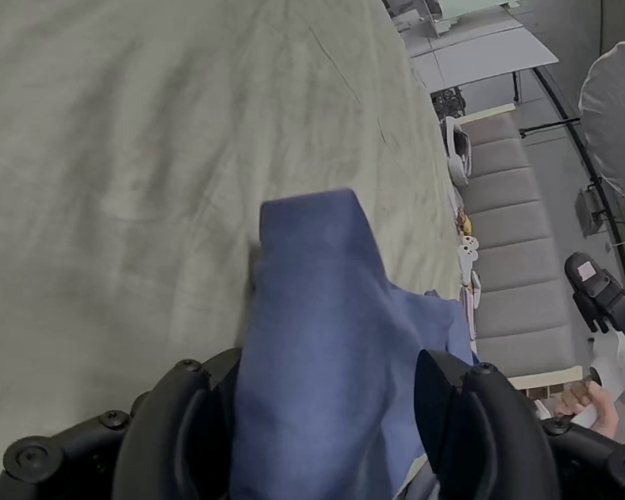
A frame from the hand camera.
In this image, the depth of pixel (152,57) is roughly 0.082 metres.
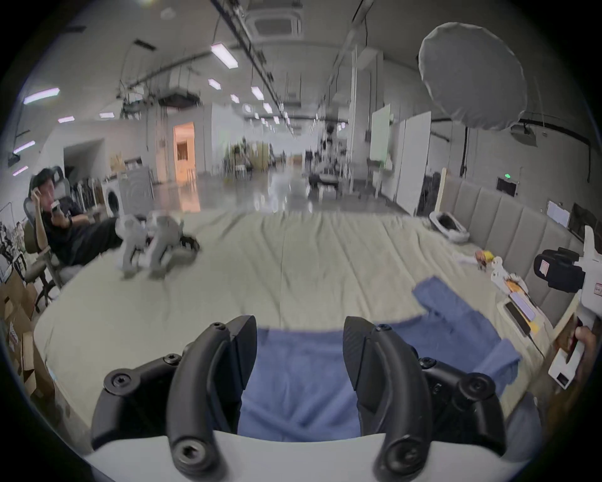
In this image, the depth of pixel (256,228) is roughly 0.784 metres.
